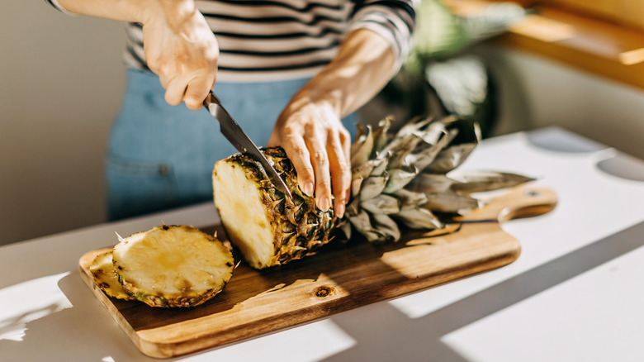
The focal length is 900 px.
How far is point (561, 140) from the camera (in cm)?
118.7
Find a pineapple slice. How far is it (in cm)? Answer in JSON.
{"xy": [172, 266], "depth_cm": 79.0}
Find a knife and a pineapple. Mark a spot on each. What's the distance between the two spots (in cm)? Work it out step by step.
Knife: at (242, 140), depth: about 83.5 cm
Pineapple: at (374, 188), depth: about 86.4 cm
Gap across the image: about 13.2 cm
Depth gap = 86.4 - 83.5 = 2.9 cm
Straight-line distance = sqrt(gap across the image^2 + depth gap^2) = sqrt(13.2^2 + 2.9^2) = 13.5 cm
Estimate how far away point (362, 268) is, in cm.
85.6
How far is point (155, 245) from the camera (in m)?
0.806
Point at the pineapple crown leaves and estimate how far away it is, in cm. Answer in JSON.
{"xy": [414, 176], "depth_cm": 86.5}
